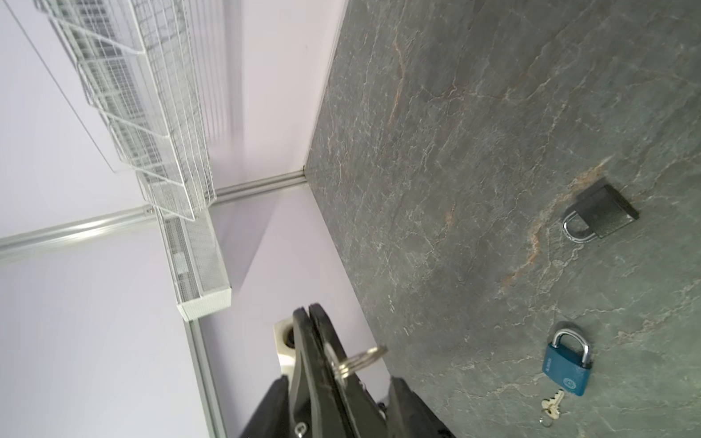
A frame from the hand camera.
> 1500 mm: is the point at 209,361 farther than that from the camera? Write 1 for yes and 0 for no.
0
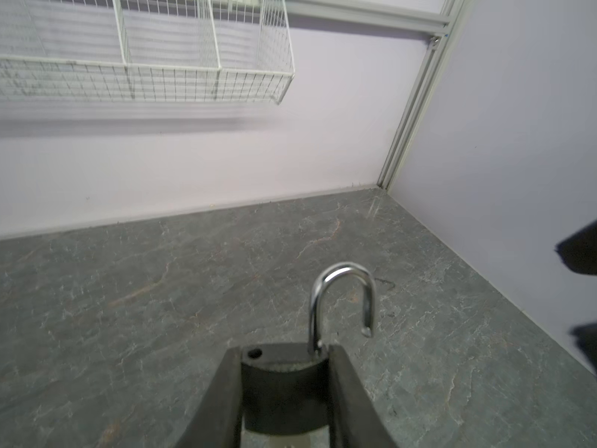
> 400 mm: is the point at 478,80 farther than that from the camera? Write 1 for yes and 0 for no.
1
